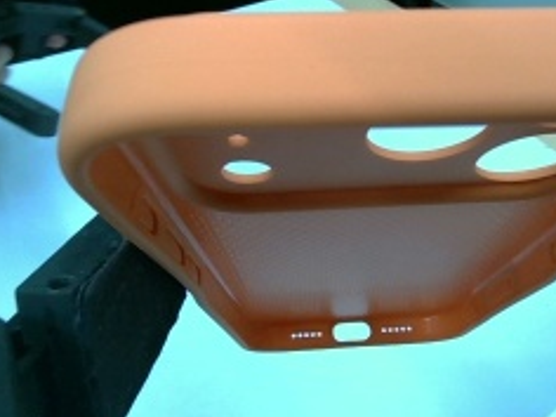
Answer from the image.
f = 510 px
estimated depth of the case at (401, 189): 0.073 m
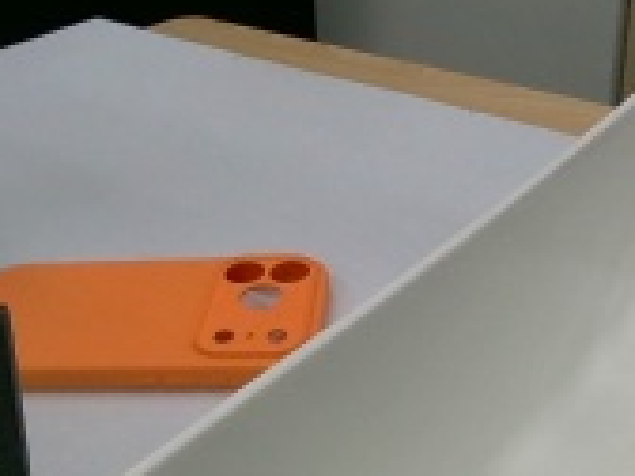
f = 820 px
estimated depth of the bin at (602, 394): 0.275 m
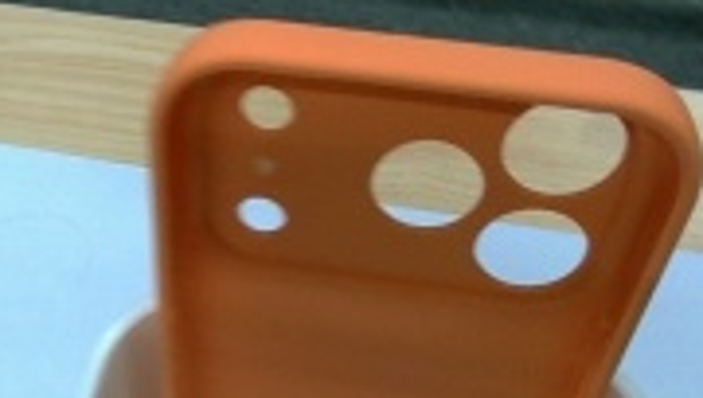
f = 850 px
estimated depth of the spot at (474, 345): 0.146 m
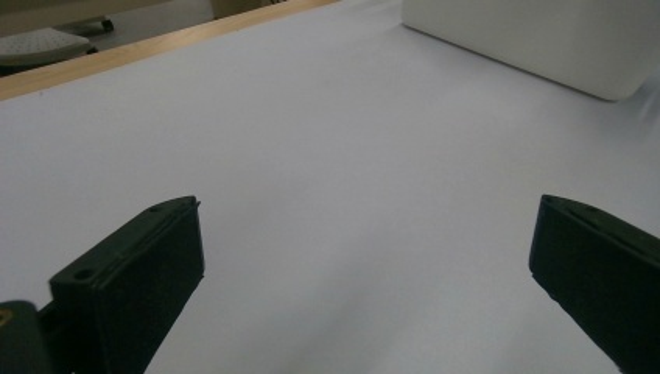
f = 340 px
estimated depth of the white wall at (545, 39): 0.327 m
